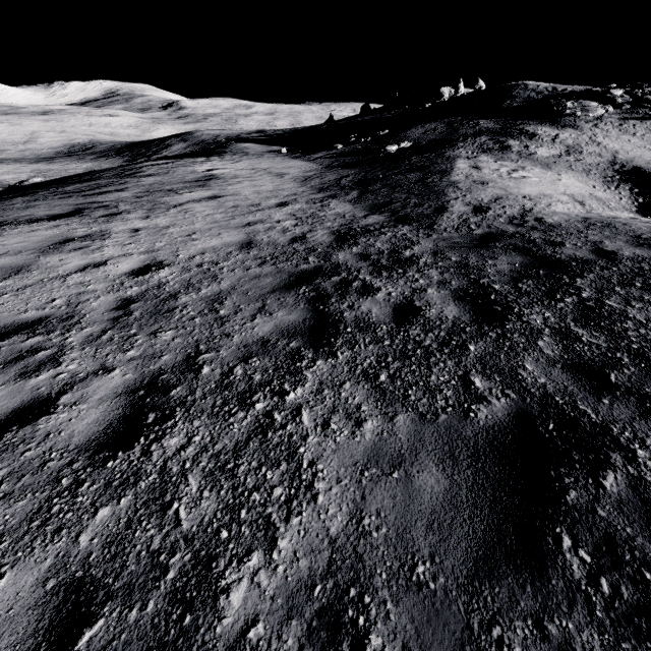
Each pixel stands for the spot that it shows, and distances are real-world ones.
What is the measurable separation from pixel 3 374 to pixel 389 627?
4.27m

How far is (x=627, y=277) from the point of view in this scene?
474 cm

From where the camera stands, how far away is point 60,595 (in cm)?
175

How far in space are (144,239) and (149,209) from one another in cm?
319

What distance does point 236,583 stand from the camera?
1.77m

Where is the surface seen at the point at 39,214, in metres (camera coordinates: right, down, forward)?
(-7.89, -3.07, 8.97)

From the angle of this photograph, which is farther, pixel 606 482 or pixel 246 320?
pixel 246 320

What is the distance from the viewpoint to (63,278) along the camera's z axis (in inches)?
221

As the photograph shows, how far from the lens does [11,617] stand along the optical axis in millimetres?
1674

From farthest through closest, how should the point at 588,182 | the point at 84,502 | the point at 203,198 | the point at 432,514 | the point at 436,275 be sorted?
the point at 588,182
the point at 203,198
the point at 436,275
the point at 84,502
the point at 432,514

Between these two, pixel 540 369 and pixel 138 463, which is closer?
pixel 138 463

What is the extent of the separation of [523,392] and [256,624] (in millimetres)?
2601

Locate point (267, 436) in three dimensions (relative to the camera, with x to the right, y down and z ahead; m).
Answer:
(-0.47, 0.90, 2.62)

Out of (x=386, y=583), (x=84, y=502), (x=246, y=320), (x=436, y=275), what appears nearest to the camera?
(x=386, y=583)

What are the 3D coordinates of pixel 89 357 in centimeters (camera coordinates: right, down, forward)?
(-269, 36, 371)

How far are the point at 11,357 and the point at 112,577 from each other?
3212mm

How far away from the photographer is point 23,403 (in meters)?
3.07

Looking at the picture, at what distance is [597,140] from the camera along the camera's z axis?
18.3m

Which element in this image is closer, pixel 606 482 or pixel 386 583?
pixel 386 583

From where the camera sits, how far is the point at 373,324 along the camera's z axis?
160 inches

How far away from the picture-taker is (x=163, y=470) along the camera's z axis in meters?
2.40

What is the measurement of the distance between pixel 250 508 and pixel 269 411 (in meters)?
0.86

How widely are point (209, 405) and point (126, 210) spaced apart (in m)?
9.40
